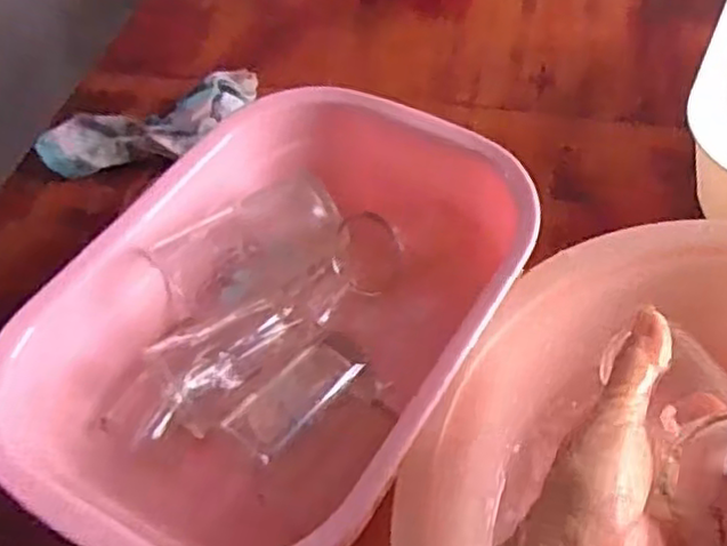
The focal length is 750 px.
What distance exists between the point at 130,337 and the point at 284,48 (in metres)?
0.358

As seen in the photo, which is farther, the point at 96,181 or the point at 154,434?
the point at 96,181

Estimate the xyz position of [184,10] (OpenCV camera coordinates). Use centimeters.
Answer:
(-18.7, -28.3, 85.0)

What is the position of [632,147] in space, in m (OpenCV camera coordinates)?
(0.224, -0.104, 0.594)

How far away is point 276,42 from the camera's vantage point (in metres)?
0.759

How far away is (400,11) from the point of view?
746mm

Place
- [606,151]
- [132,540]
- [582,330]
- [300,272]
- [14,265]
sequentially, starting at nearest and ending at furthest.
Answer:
[132,540], [582,330], [300,272], [606,151], [14,265]

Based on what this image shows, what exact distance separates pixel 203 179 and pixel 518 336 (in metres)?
0.239

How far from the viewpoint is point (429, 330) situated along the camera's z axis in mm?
487

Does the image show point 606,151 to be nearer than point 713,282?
No

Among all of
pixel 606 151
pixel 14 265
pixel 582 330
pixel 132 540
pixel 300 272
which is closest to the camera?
pixel 132 540

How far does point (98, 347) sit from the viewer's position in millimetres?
505

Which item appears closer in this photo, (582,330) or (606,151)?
(582,330)

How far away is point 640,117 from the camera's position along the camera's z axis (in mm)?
610

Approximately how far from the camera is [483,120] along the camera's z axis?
0.648 m

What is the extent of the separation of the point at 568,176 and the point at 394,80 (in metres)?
0.203

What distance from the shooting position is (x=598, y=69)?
2.152ft

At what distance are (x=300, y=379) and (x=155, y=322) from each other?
118 mm

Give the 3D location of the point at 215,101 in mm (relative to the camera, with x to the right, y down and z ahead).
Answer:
(-123, -149, 677)

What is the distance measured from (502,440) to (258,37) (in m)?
0.510

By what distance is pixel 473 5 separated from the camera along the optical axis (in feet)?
2.414

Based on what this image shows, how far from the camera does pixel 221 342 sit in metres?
0.482

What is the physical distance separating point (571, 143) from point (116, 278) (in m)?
0.361
